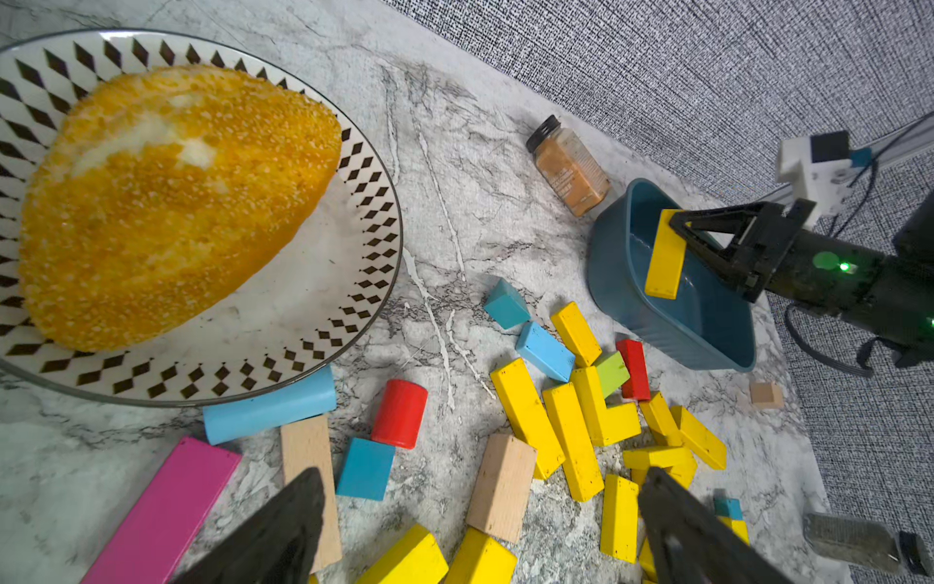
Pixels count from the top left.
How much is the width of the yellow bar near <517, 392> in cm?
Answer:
I'd say 3.2 cm.
